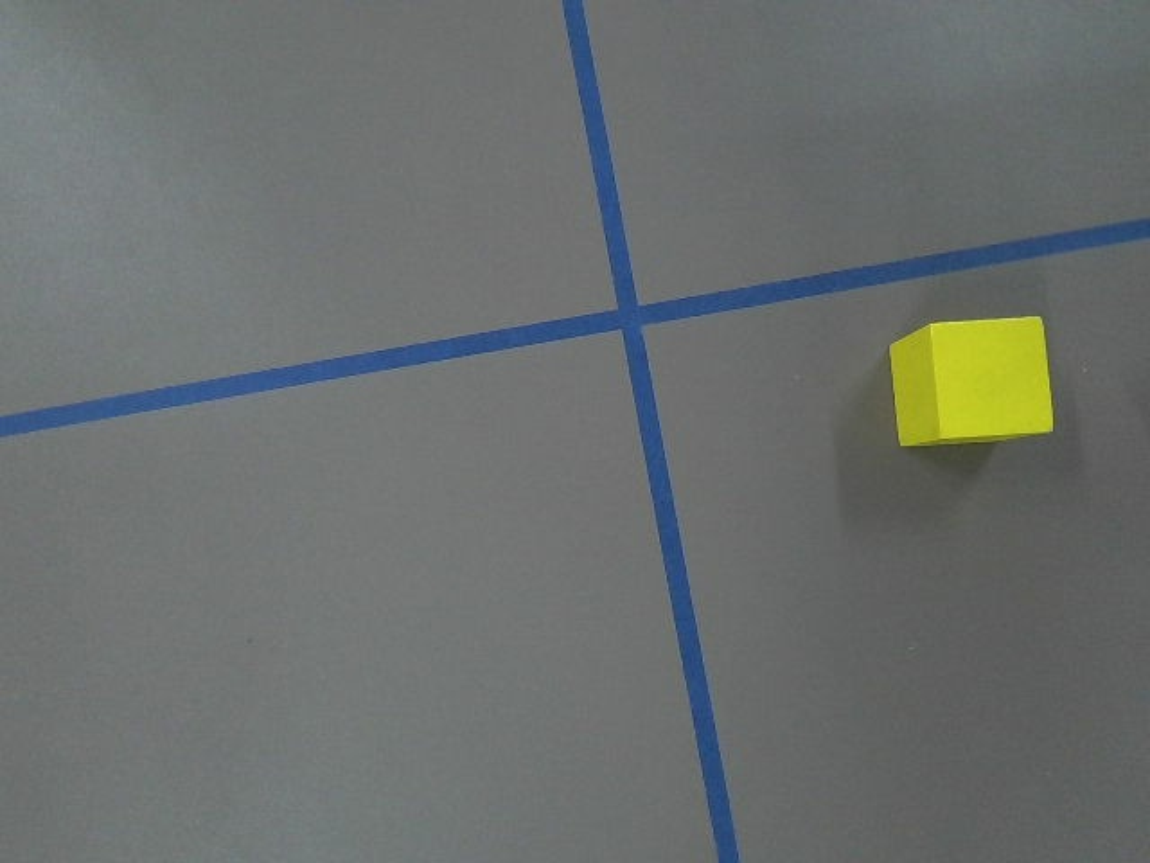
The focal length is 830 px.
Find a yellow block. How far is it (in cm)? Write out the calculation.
Position in the image: (973, 378)
Edge pixels: (965, 320), (976, 442)
Size in the image = √((976 − 965)² + (442 − 320)²) = 122 px
Real size ≈ 5.3 cm
Distance from the camera = focal length × real size / size in the image = 830 × 5.3 / 122 = 36.1 cm
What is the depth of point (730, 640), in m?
0.403
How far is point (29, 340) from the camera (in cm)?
41.4
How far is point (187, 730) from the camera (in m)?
0.402
